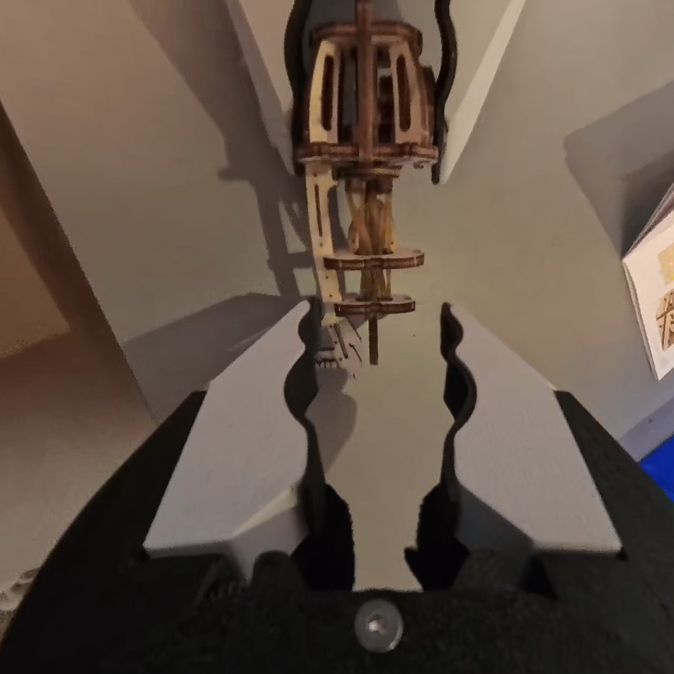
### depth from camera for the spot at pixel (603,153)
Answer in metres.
Close to 0.212 metres.

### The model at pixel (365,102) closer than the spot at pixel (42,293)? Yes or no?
yes

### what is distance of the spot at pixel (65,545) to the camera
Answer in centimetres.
Estimated at 6.7 centimetres.

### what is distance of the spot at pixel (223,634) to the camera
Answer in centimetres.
The depth is 5.0 centimetres.

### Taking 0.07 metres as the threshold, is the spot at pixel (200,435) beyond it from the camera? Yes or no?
yes

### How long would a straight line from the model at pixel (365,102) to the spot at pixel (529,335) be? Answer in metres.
Roughly 0.150 metres.

